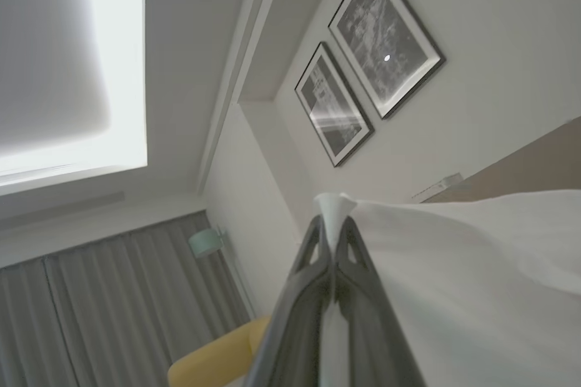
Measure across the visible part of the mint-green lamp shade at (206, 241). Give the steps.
Real size ≈ 28.4 cm
Opposite edges: (191, 248), (219, 236)
Size in the image = sqrt((219 - 191)^2 + (248 - 236)^2) = 30 px
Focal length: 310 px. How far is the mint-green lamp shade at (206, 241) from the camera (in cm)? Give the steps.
Distance from the camera = focal length * real size / size in the image = 310 * 28.4 / 30 = 293.5 cm
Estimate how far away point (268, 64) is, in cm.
193.0
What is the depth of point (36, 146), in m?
2.07
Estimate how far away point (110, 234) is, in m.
3.04
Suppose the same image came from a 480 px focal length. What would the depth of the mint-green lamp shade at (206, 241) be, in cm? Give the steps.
Distance from the camera = focal length * real size / size in the image = 480 * 28.4 / 30 = 454.4 cm
